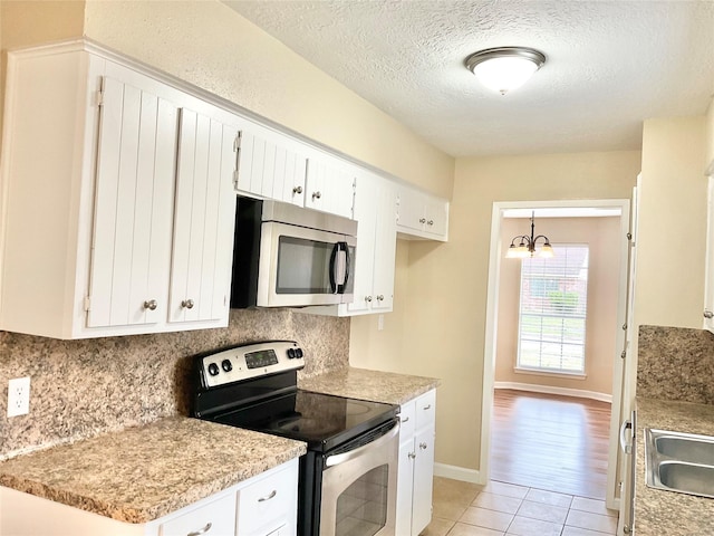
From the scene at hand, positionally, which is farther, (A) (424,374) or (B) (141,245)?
(A) (424,374)

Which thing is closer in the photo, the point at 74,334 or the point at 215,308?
the point at 74,334

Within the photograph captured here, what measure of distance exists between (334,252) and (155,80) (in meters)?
1.13

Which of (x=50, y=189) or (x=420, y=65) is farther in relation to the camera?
(x=420, y=65)

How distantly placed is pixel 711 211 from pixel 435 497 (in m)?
2.53

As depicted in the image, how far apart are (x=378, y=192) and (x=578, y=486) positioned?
9.11 ft

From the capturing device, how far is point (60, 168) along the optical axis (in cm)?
165

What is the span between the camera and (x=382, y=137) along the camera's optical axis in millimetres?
3307

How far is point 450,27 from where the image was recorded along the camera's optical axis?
7.25 ft

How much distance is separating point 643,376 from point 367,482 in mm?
1726

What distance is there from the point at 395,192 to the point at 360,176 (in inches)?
19.1

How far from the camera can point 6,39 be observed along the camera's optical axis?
5.68 ft

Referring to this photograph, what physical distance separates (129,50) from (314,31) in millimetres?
812

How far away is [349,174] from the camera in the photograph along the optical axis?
9.98 ft

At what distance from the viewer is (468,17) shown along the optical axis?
6.94 ft

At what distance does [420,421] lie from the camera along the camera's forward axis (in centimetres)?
320

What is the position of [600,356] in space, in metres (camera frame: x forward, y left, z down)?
(7.77, -3.27, 1.19)

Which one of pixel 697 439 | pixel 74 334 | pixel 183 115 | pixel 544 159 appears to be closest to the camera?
pixel 74 334

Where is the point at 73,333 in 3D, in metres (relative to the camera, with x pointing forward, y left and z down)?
(1.62, 0.79, 0.18)

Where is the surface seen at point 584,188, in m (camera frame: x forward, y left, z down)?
(4.11, -1.61, -0.57)

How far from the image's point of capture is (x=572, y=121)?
11.0ft

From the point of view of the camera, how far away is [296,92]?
2.52m

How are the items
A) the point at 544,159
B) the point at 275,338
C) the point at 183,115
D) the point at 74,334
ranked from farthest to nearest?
the point at 544,159
the point at 275,338
the point at 183,115
the point at 74,334
